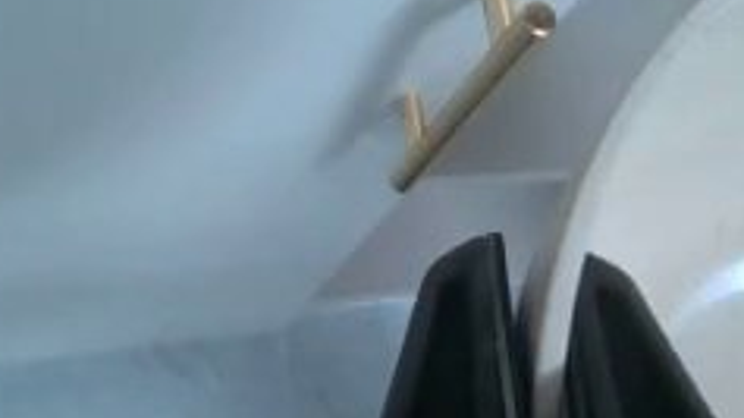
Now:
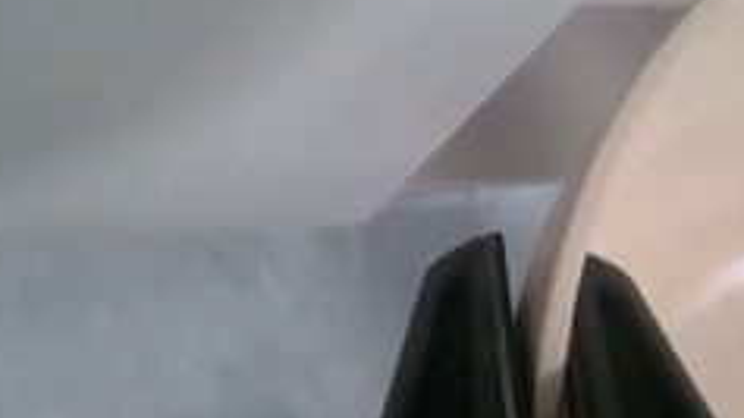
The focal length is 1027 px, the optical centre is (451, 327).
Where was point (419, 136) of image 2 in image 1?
[312, 274]
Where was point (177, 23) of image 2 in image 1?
[130, 230]
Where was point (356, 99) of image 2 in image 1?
[258, 257]
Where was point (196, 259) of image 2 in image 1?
[149, 359]
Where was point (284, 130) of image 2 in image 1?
[208, 277]
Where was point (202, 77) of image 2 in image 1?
[147, 254]
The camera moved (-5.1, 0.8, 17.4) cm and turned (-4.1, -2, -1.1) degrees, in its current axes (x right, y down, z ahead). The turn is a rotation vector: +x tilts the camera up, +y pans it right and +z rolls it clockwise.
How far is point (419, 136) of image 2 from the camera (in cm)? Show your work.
Same point in image 1: (312, 274)
Lens distortion: small
Corrected for the turn = (312, 274) rotated by (4.1, 2, 1.1) degrees = (349, 198)
Shift in x = 349 - 419 = -70 px
Pixels from centre = 349 - 451 = -102 px
Depth = (focal length · move right - pixels from centre · move ahead) / shift = (1027 · (-5.1) - (-102) · 17.4) / (-70) = (-5237.7 - (-1774.8)) / (-70) = -3462.9 / (-70) = 49.5 cm
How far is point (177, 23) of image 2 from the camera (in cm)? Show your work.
Same point in image 1: (130, 230)
Lens distortion: small
Corrected for the turn = (130, 230) rotated by (4.1, 2, 1.1) degrees = (169, 151)
Shift in y = 151 - 23 = 128 px
Pixels from centre = 151 - 327 = -176 px
Depth = (focal length · move down - pixels from centre · move ahead) / shift = (1027 · 0.8 - (-176) · 17.4) / 128 = (821.6 - (-3062.4)) / 128 = 3884 / 128 = 30.3 cm
